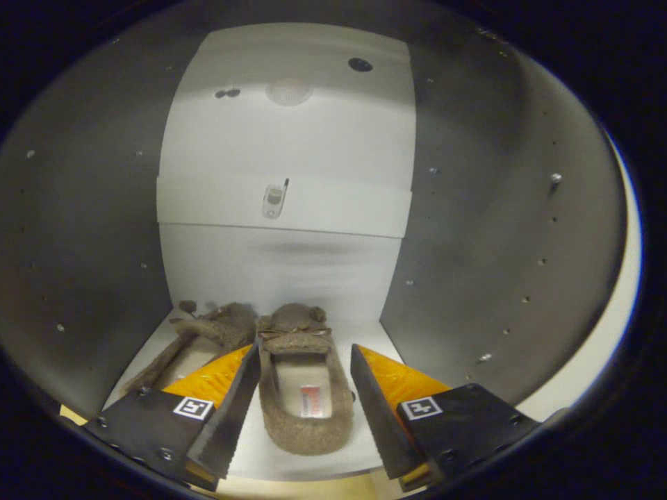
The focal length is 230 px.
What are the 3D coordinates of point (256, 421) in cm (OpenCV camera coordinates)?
(-6.8, 18.5, 14.5)

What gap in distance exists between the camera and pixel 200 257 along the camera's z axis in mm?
272

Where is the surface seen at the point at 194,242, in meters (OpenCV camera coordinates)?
(-0.184, -0.013, 0.264)

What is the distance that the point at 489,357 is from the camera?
0.125 m

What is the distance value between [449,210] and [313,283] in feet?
0.671

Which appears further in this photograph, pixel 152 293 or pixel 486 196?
pixel 152 293

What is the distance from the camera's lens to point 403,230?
29.9cm

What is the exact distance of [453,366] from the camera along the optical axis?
163 millimetres

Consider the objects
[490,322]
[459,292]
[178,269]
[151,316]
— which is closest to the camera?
[490,322]

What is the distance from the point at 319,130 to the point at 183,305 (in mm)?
291

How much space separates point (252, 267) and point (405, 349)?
23.7 centimetres

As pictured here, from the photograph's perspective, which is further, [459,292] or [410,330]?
[410,330]

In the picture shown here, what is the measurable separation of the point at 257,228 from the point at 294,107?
190mm

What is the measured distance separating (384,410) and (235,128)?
33.3cm

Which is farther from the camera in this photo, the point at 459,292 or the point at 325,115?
the point at 325,115

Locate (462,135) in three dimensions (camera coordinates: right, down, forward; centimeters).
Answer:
(12.9, -13.0, 17.0)

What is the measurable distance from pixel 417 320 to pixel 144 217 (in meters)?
0.365

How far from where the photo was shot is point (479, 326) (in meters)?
0.148

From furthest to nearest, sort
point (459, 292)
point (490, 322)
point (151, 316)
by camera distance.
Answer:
point (151, 316)
point (459, 292)
point (490, 322)

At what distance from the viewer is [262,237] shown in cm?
27.9

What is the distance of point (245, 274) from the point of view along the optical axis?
0.291m

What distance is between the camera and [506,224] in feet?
0.432

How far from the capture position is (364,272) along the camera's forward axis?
31.5 centimetres
